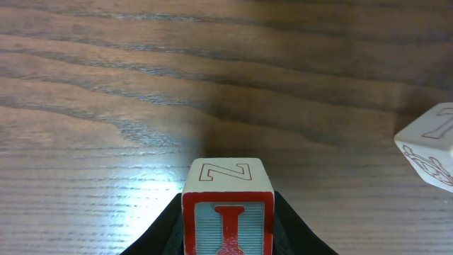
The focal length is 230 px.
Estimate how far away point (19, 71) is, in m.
0.114
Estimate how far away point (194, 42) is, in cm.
11.2
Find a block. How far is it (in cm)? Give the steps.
Position in the image: (227, 199)
Edge pixels: (182, 206), (273, 206)
Size in pixels = 273 - 182 = 91 px
Physical size ~ 2.9 cm
Distance = focal length * physical size / size in pixels = 230 * 2.9 / 91 = 7.3 cm
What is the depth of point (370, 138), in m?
0.114
